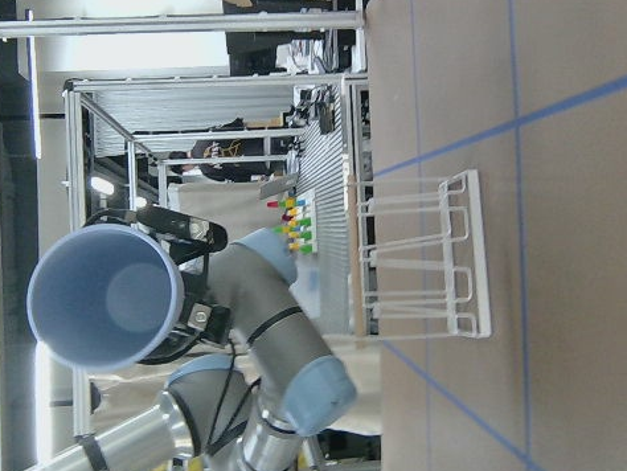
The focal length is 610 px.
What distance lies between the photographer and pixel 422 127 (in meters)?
1.028

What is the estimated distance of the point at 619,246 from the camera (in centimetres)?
55.5

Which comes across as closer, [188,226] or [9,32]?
[188,226]

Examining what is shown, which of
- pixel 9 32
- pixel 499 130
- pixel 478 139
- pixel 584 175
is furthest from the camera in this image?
pixel 9 32

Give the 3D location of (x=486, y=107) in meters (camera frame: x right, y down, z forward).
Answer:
(0.227, -0.169, 0.804)

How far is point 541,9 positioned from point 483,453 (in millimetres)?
584

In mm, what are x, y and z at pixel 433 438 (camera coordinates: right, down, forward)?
(201, 341, 1043)

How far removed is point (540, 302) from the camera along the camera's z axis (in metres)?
0.705

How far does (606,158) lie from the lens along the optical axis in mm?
565

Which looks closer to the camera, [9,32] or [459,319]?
[459,319]

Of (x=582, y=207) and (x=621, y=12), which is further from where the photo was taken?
(x=582, y=207)

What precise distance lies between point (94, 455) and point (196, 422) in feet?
0.412

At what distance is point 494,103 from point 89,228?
0.520 metres

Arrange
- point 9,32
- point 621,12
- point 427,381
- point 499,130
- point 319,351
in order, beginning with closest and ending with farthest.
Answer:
point 621,12, point 319,351, point 499,130, point 427,381, point 9,32

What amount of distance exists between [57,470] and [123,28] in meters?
1.190

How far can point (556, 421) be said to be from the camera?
68.6 centimetres

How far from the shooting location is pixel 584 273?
0.617 meters

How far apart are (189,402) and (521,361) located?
1.374ft

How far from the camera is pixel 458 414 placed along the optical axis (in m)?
0.943

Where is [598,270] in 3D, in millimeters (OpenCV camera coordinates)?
(272, 33, 590)

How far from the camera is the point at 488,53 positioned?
78.9cm

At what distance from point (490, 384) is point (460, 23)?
0.504m

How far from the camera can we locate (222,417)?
79.6 cm
